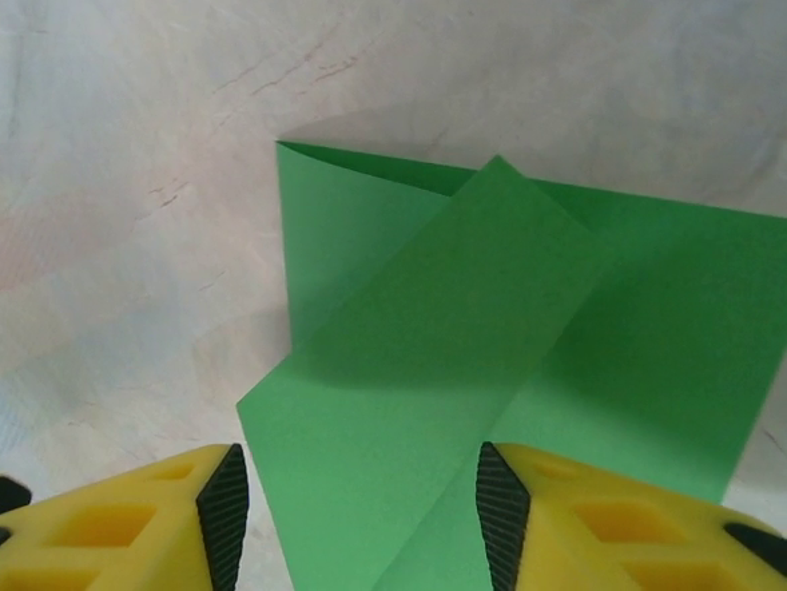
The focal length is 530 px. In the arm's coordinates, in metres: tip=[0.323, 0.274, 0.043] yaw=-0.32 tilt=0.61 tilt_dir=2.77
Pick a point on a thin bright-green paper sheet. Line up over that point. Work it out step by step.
Thin bright-green paper sheet: pixel (364, 431)
Going straight down, the gripper lands at: (406, 420)
Gap right in the picture ≈ -0.009 m
Gap up in the picture ≈ -0.006 m
Picture right, in the arm's axes = (cos(yaw), sin(yaw)) = (cos(-0.32), sin(-0.32)) = (0.949, -0.315)
Picture up, in the arm's axes = (-sin(yaw), cos(yaw)) = (0.315, 0.949)
Move = gap right * picture right + gap up * picture up = -0.009 * (0.949, -0.315) + (-0.006) * (0.315, 0.949) = (-0.010, -0.003) m
Goal = tip + move = (0.323, 0.274) + (-0.010, -0.003) = (0.313, 0.271) m
Length of the move = sqrt((-0.010)^2 + (-0.003)^2) = 0.010 m
Lined up before the move (within 0.02 m)? 0.010 < 0.02, so yes
